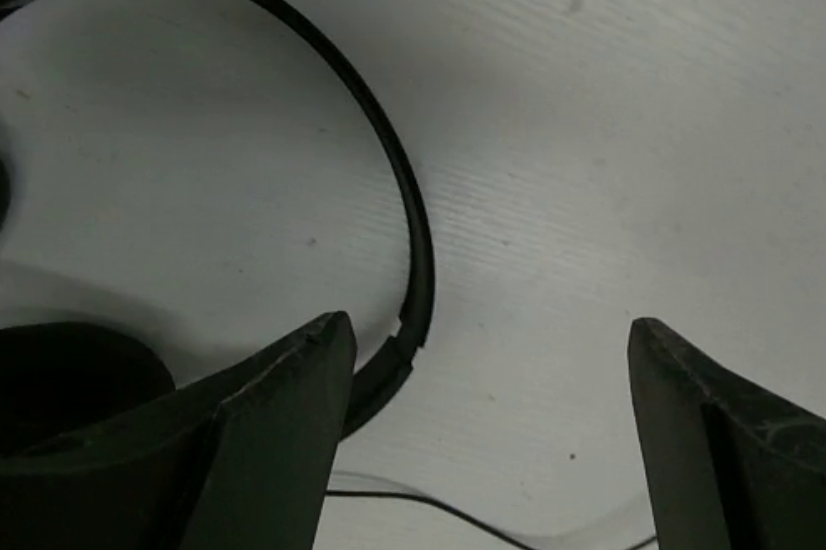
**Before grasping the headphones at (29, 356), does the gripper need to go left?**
yes

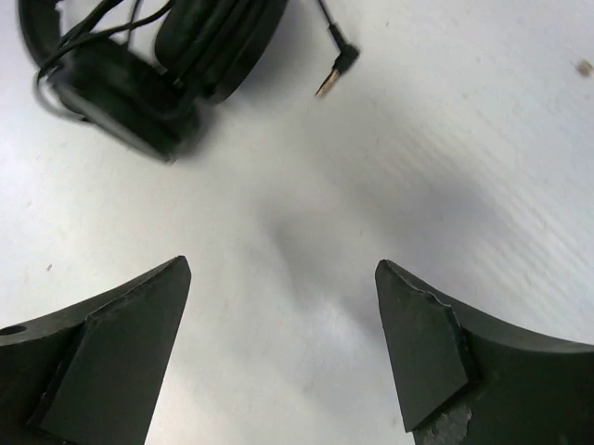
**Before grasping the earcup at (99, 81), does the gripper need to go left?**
yes

